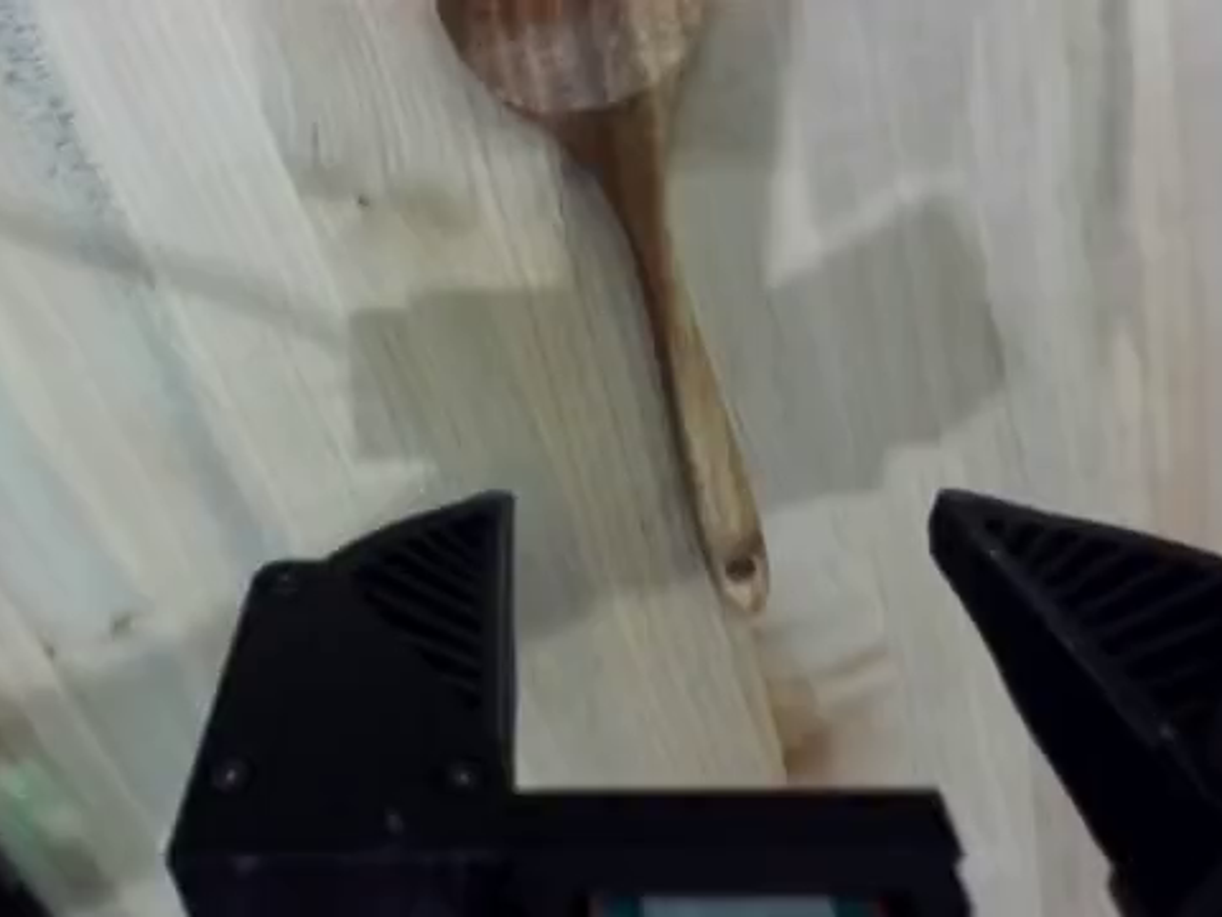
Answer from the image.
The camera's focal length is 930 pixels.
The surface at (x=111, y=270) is 0cm above the table.
